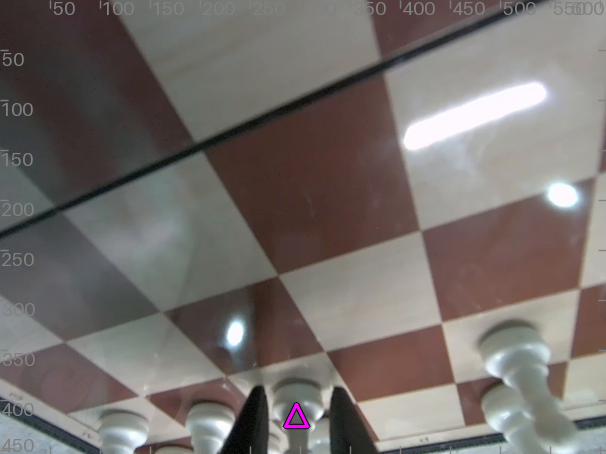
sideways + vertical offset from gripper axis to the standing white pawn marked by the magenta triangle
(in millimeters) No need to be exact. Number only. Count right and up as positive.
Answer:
1, -6
